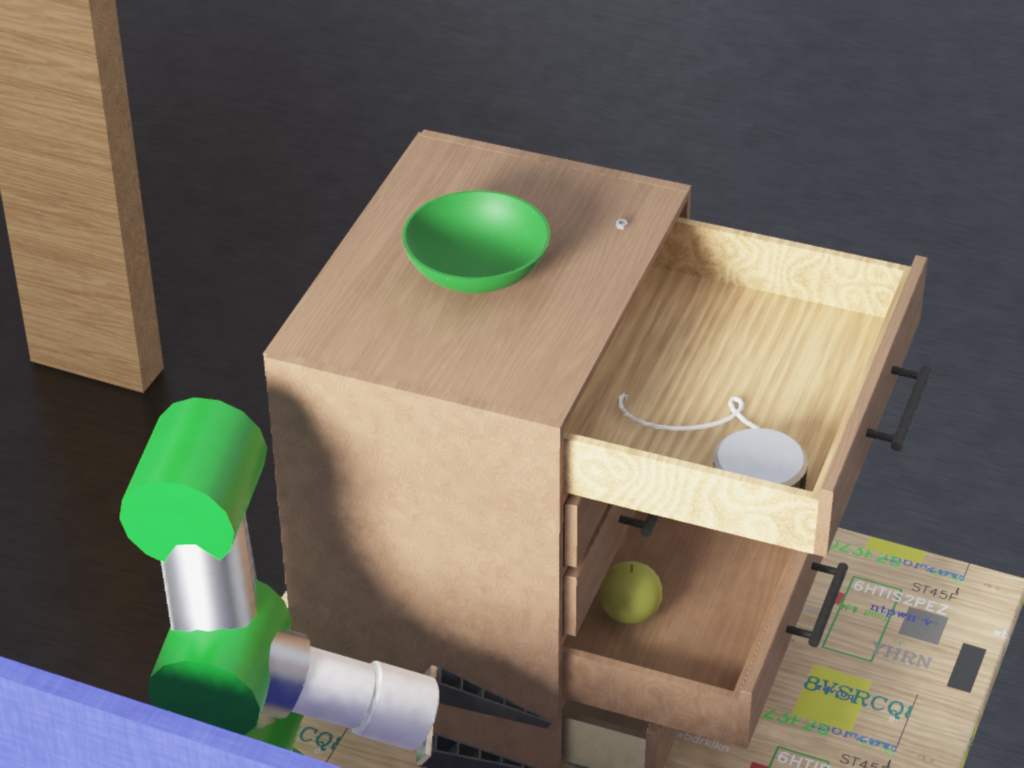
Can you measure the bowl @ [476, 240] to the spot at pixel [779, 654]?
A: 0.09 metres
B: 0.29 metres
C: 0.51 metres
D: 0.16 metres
C: 0.51 metres
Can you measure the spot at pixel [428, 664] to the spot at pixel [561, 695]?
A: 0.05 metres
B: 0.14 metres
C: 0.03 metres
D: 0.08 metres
B: 0.14 metres
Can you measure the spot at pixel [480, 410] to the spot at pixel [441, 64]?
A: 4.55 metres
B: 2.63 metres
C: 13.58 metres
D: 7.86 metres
B: 2.63 metres
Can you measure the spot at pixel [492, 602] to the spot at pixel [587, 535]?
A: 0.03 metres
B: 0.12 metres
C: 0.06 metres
B: 0.12 metres
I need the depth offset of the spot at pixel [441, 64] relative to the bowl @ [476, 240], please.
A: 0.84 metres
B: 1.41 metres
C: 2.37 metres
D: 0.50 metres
C: 2.37 metres
